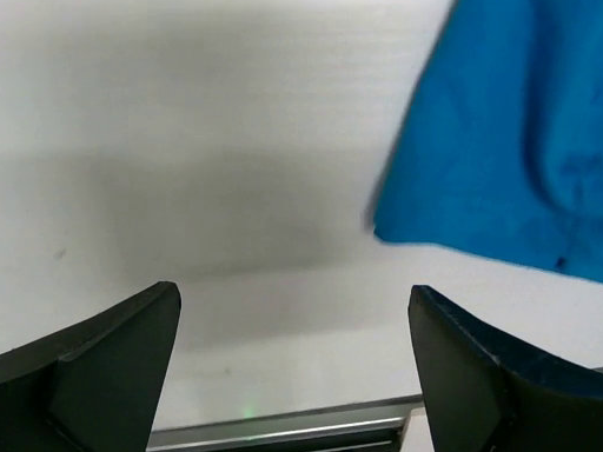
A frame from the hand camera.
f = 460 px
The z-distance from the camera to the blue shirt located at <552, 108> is 17.2 centimetres.
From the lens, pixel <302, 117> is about 16.9 centimetres away.
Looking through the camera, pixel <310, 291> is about 22.0 centimetres away.
